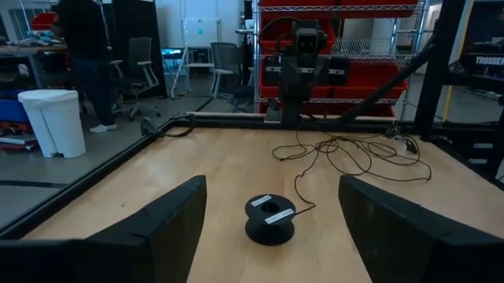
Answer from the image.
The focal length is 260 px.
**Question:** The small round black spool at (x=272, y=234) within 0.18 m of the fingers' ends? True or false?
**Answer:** false

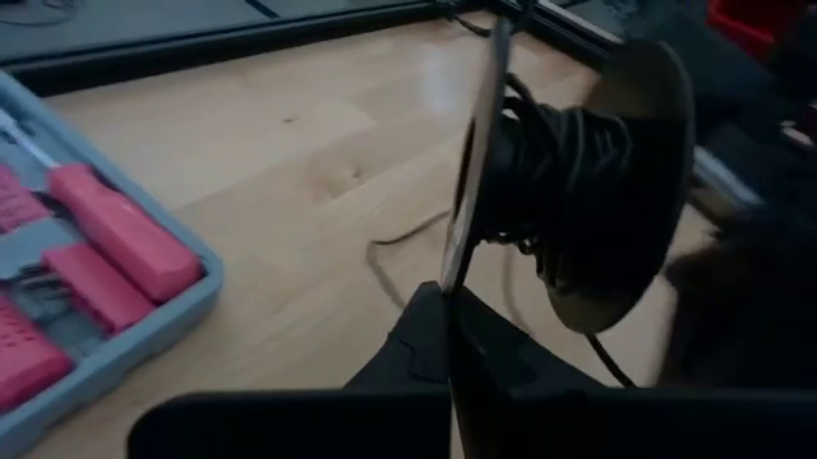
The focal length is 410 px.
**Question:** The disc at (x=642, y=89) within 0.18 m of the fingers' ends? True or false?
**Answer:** true

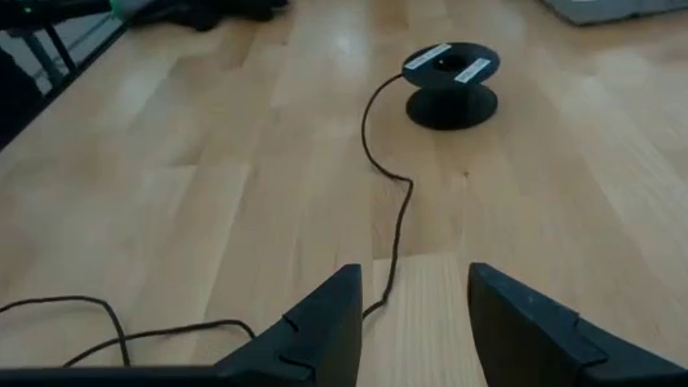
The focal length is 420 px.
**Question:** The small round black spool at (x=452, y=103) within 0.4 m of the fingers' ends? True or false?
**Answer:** true

